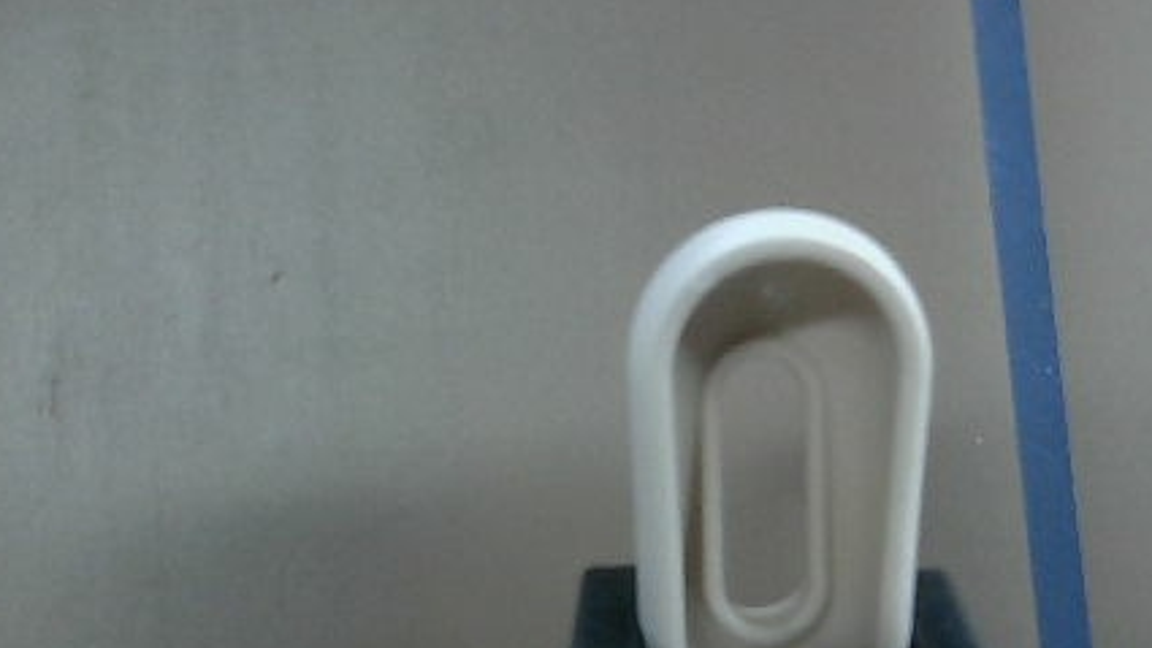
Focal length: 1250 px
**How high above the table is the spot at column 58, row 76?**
0 mm

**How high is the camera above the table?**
216 mm

